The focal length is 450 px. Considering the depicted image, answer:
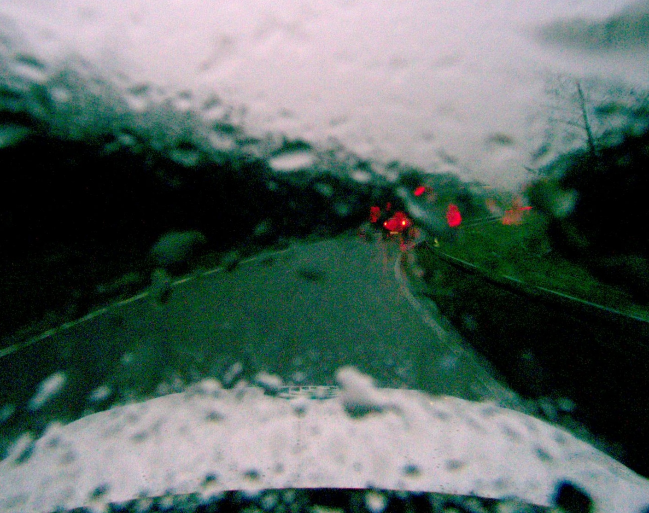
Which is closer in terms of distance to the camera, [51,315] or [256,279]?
[51,315]

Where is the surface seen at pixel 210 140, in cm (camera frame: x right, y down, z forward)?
(-765, -756, 2852)

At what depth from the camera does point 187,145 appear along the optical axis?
27.4 m

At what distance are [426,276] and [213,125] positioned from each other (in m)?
22.1

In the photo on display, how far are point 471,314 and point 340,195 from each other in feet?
145

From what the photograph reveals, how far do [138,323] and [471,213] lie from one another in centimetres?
873

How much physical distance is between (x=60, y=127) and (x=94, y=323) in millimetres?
16071

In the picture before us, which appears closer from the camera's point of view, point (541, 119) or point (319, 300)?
point (319, 300)

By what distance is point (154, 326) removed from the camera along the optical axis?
5904 mm

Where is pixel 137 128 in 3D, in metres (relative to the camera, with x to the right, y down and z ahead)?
(-10.45, -6.95, 23.56)

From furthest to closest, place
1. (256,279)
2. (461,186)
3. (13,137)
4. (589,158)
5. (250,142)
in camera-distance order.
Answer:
(250,142) → (589,158) → (13,137) → (461,186) → (256,279)

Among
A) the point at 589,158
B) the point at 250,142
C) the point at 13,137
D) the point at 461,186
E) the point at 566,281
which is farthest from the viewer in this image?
the point at 250,142

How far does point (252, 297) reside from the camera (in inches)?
323

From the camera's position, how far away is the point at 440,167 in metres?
12.6

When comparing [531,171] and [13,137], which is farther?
[531,171]

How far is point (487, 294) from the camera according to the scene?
7.50 m

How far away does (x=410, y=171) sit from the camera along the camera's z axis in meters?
12.8

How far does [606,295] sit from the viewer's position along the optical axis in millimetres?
6185

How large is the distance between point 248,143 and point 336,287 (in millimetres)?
23299

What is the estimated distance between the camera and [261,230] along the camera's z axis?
33.3 meters

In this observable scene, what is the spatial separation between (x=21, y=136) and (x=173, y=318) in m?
16.9

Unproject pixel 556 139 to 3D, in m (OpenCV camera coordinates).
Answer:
(12.17, -6.18, 24.18)

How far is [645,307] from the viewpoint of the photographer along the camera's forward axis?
18.2 ft
